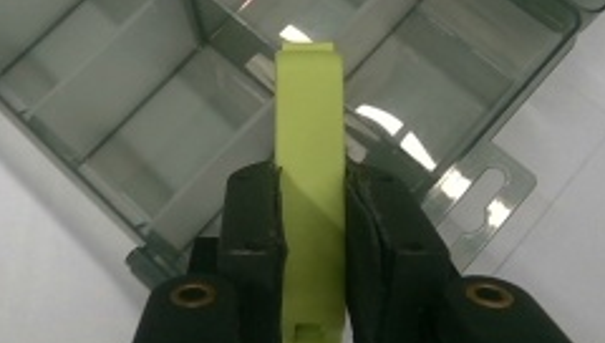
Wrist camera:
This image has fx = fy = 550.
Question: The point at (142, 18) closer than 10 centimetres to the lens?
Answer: No.

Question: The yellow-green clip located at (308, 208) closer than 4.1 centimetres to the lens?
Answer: No.

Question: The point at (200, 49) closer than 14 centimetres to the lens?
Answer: No.

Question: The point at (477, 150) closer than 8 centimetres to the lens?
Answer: No.

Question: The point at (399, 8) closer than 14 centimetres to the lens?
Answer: No.

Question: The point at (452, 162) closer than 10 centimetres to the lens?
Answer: No.

